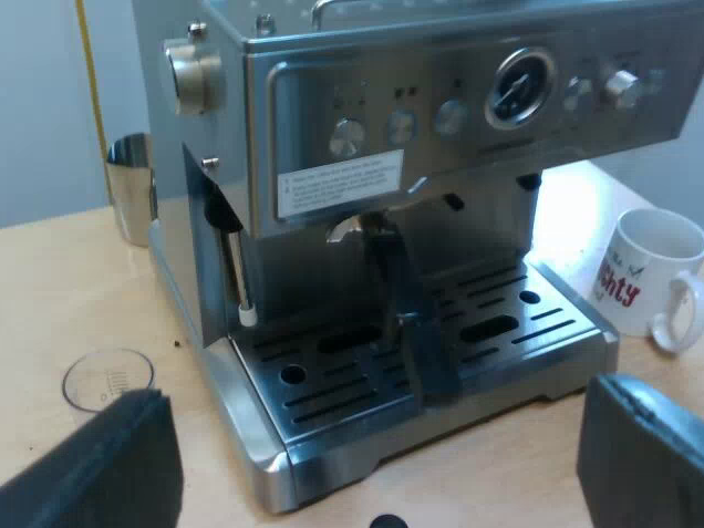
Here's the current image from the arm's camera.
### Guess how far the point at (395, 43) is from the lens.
304 millimeters.

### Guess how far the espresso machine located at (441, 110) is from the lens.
341 millimeters.

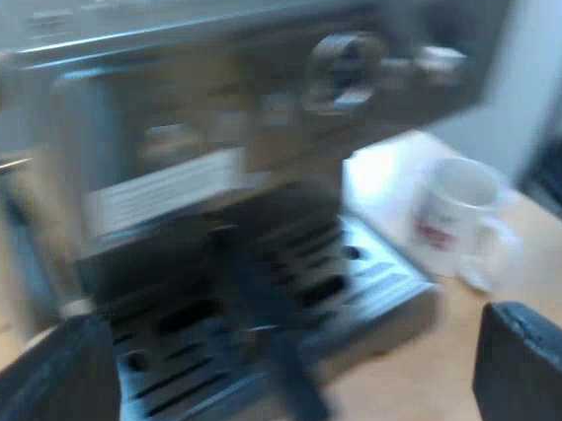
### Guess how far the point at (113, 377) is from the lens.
119 millimeters.

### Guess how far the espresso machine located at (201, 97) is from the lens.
244 millimeters.

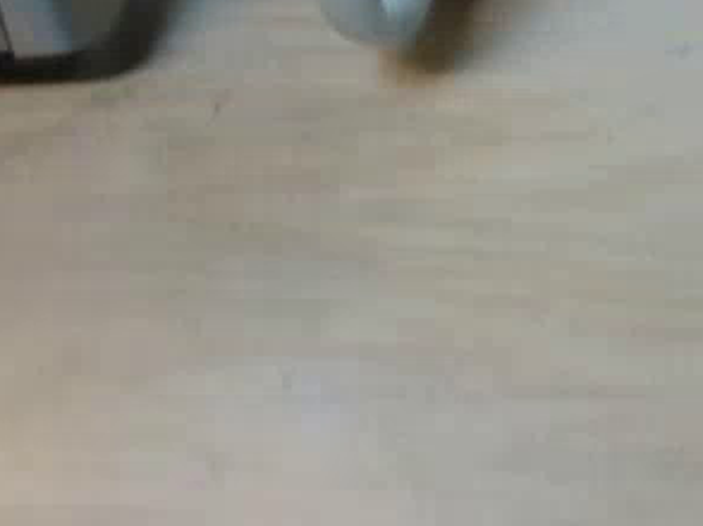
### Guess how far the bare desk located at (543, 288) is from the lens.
322 millimeters.

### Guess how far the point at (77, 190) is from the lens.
362 millimeters.

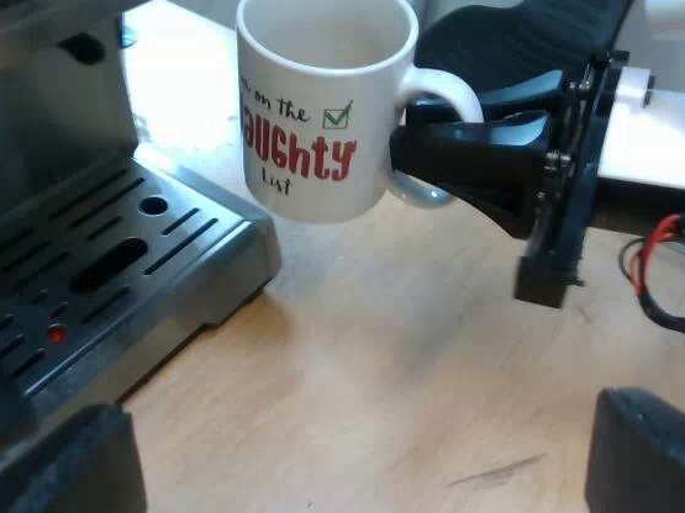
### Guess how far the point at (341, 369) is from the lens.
481 millimeters.

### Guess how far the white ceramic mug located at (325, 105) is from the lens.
319 millimeters.

